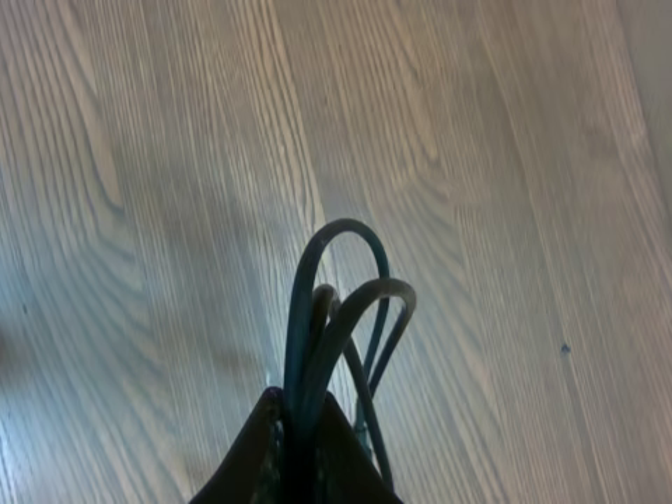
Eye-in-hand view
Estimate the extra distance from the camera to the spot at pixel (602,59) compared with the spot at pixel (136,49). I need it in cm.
Approx. 13.9 centimetres

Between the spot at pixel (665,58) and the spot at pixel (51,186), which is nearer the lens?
The spot at pixel (51,186)

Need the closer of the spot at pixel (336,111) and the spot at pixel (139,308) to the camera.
The spot at pixel (139,308)

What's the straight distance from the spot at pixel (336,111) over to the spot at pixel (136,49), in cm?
Approx. 17.5 centimetres

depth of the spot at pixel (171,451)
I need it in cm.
Approx. 35.1 centimetres

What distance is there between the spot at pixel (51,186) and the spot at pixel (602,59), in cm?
Approx. 55.1 centimetres

